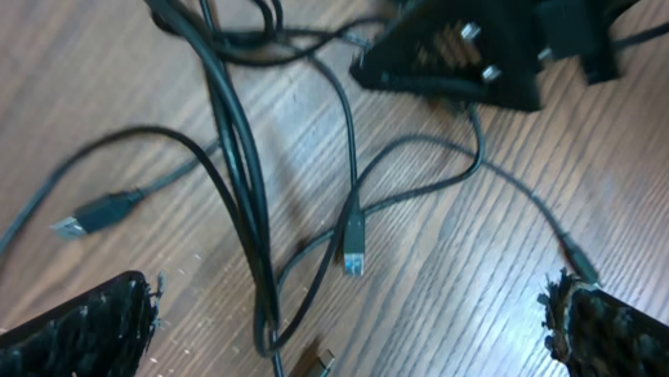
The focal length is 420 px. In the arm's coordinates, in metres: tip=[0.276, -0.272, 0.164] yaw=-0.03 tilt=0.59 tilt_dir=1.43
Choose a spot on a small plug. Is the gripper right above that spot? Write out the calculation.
Small plug: pixel (105, 212)
Spot straight below the gripper: (334, 235)
Error right in the picture: about -0.131 m
Error up in the picture: about 0.013 m
Picture right, in the arm's axes = (cos(yaw), sin(yaw)) = (cos(-0.03), sin(-0.03)) = (1.000, -0.030)
Picture up, in the arm's axes = (-sin(yaw), cos(yaw)) = (0.030, 1.000)
Move = error right * picture right + error up * picture up = -0.131 * (1.000, -0.030) + 0.013 * (0.030, 1.000) = (-0.131, 0.017) m
Goal = tip + move = (0.276, -0.272) + (-0.131, 0.017) = (0.145, -0.255) m
Distance to move = sqrt((-0.131)^2 + 0.017^2) = 0.132 m
Lined up (within 0.02 m)? 0.132 >= 0.02, so no
